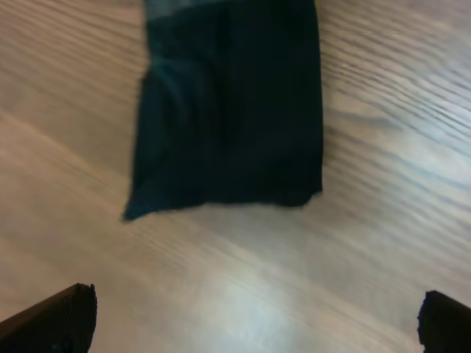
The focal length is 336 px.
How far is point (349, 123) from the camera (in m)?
0.21
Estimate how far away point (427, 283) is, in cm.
21.7
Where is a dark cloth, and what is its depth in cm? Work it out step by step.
Position in the image: (229, 113)
Edge pixels: (138, 109), (322, 109)
Span in pixels = 322 − 138 = 184 px
Actual span ≈ 11.8 cm
Depth = focal length × actual span / span in pixels = 336 × 11.8 / 184 = 21.5 cm
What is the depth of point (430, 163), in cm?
20.0
